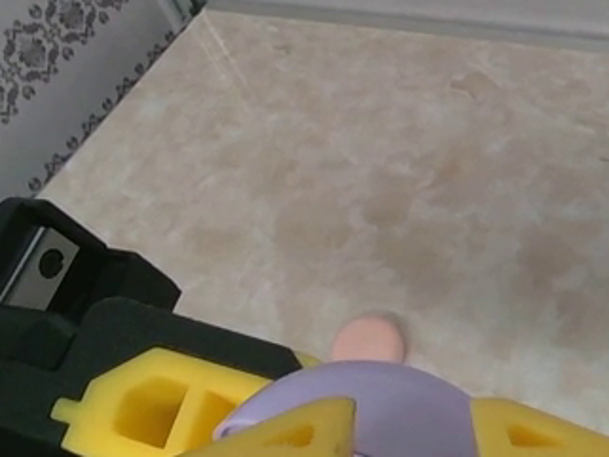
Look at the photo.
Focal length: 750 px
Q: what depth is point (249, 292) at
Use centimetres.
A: 58.2 cm.
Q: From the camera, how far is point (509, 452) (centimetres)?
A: 7.6 cm.
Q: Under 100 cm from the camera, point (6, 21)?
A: Yes.
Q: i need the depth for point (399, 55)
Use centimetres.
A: 68.4 cm.
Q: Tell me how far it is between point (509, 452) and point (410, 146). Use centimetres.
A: 54.7 cm.
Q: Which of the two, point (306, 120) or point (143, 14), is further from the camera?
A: Point (143, 14).
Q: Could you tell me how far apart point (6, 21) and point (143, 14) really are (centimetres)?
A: 16.7 cm.
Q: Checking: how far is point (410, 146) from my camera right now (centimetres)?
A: 61.1 cm.
